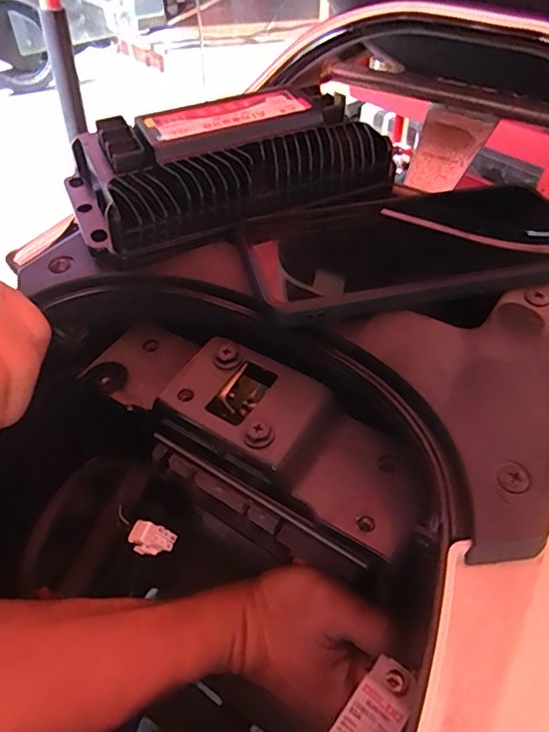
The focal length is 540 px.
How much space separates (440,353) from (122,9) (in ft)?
9.143

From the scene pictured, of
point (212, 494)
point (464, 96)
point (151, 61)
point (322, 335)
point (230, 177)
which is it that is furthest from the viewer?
point (151, 61)

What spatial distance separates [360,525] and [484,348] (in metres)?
0.088

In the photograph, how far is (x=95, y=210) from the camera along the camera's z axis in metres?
0.287

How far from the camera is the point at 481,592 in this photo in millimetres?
171

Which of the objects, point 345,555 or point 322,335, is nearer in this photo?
point 322,335

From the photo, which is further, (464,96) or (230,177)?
(464,96)

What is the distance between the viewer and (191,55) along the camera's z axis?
2.212 m

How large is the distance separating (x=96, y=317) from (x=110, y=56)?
2679 mm

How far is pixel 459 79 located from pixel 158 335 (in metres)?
0.257

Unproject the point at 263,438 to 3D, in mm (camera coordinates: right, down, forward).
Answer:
(-5, 30, 224)

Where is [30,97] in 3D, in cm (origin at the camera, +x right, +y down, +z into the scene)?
(-95.9, -105.6, 211.5)

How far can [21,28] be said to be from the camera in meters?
2.100

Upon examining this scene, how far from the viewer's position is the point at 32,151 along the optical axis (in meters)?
2.169

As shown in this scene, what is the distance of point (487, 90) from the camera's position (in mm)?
340

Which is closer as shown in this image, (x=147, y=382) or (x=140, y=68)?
(x=147, y=382)

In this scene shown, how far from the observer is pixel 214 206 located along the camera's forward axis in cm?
26.4

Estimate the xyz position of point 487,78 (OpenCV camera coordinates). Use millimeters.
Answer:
(131, -177, 331)

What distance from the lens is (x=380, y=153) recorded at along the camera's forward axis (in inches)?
11.35

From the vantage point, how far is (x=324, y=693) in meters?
0.267

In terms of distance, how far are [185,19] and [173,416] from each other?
2.711 metres

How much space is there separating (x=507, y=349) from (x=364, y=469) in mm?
78

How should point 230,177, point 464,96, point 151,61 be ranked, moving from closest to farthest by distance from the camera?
point 230,177, point 464,96, point 151,61
